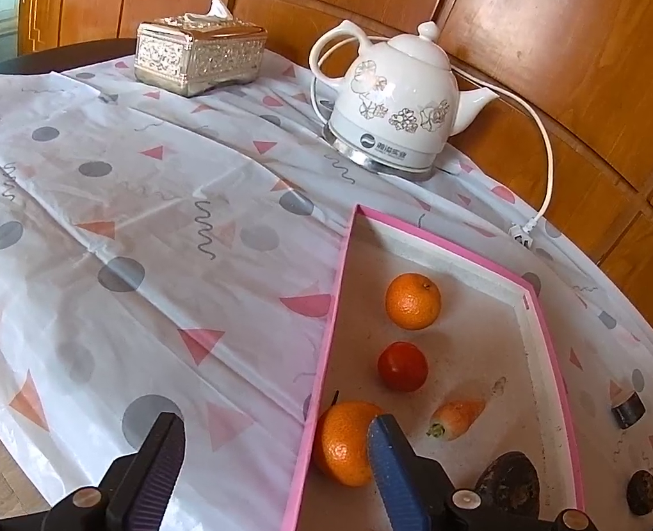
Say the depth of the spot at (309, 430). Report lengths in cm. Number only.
15.8
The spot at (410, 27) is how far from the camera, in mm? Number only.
505
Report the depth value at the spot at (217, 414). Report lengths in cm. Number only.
17.6
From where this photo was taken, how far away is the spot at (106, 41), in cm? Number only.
60.2
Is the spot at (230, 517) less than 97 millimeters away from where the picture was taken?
No
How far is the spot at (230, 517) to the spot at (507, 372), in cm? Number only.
22.8
